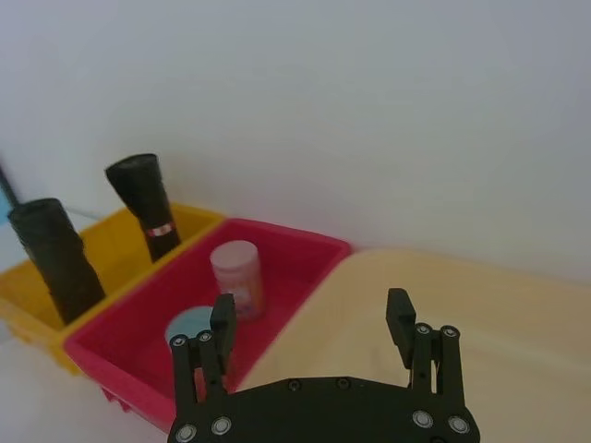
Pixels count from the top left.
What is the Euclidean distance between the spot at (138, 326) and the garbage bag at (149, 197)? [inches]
Roughly 5.8 in in a straight line.
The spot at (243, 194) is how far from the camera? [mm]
Depth: 461 mm.
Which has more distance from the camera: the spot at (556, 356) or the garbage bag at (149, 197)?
It's the garbage bag at (149, 197).
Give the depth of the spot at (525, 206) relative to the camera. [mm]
It's roughly 300 mm from the lens.
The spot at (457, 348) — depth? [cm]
13.9 cm.
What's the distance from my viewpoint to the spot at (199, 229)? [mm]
The spot at (199, 229) sits about 503 mm away.
